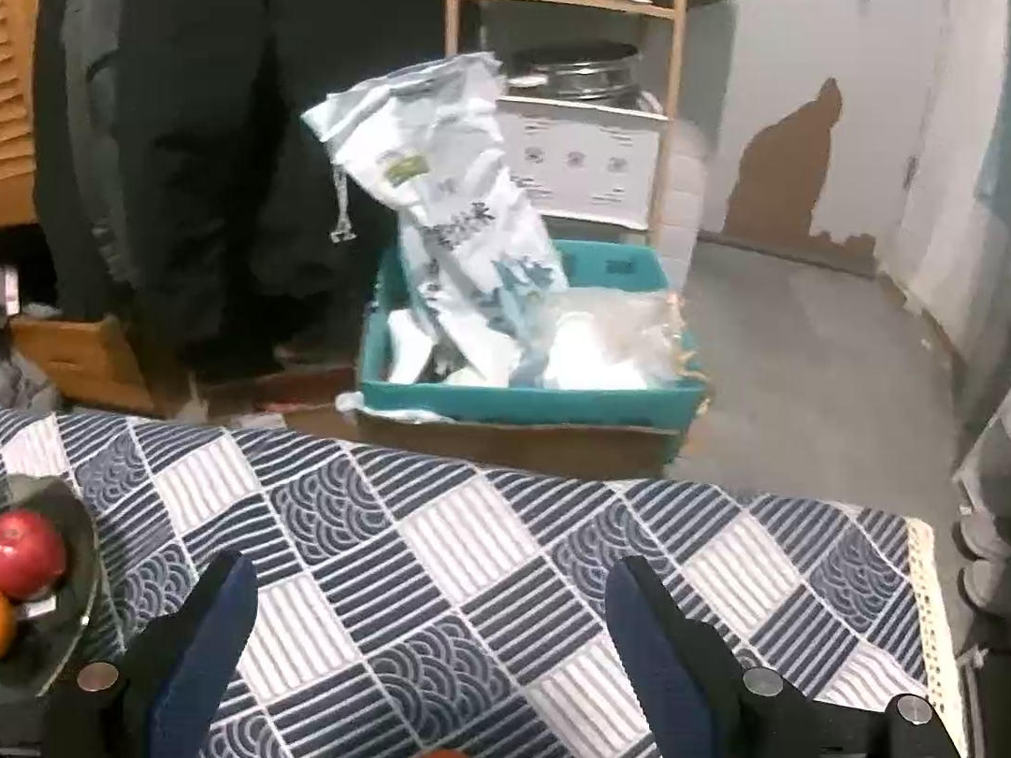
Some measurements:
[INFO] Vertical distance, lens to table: 37 centimeters.
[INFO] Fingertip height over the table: 25 centimeters.
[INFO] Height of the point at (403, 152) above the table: 13 centimeters.
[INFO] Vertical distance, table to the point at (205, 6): 29 centimeters.
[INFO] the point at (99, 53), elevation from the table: 27 centimeters.
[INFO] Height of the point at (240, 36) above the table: 25 centimeters.
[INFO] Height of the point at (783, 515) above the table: 2 centimeters.
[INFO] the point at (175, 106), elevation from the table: 20 centimeters.
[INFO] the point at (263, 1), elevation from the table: 28 centimeters.
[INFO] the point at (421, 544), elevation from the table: 0 centimeters.
